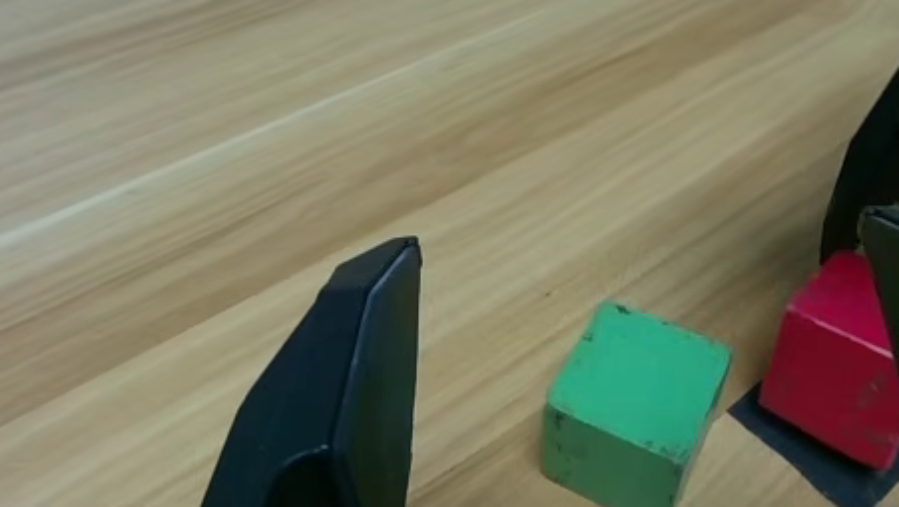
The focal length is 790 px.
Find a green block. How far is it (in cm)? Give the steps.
Pixel: (632, 398)
Endpoints: (592, 499), (664, 321)
Span in pixels = sqrt((664 - 592)^2 + (499 - 321)^2) = 192 px
Real span ≈ 5.3 cm
Distance from the camera = focal length * real span / span in pixels = 790 * 5.3 / 192 = 21.8 cm
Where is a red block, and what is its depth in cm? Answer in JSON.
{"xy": [832, 382], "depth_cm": 22.0}
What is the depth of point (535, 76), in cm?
37.6
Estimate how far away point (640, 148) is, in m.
0.340
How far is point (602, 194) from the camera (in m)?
0.318
